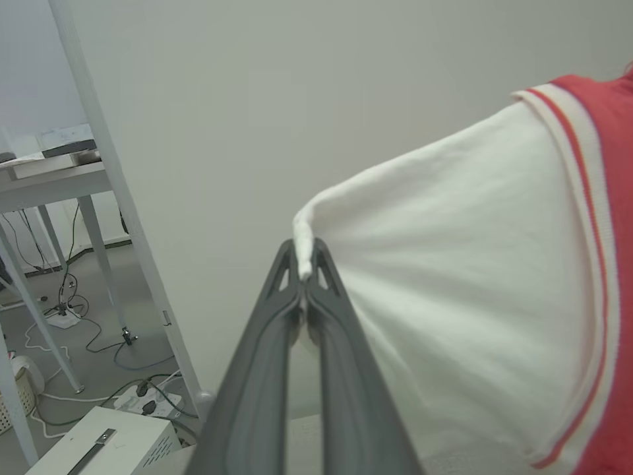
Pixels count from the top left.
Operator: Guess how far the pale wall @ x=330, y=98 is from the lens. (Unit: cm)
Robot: Looks like 50.1cm.
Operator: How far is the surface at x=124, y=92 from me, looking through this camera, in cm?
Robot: 46.5cm.
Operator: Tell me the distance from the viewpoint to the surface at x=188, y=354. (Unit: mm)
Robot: Approximately 620mm.
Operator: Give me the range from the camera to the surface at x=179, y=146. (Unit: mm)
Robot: Around 501mm.
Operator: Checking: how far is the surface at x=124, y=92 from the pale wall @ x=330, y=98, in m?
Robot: Roughly 0.321m in a straight line.
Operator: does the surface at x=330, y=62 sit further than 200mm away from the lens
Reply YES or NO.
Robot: YES
